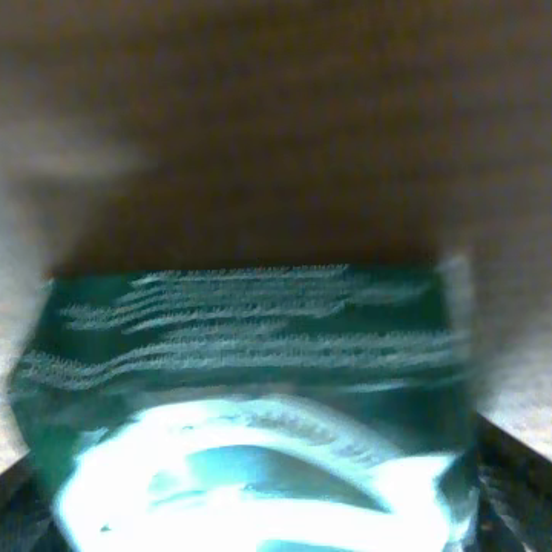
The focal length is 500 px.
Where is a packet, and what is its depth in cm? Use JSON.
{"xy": [244, 413], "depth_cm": 6.0}
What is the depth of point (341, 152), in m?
0.07
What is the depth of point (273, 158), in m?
0.07
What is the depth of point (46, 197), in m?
0.07
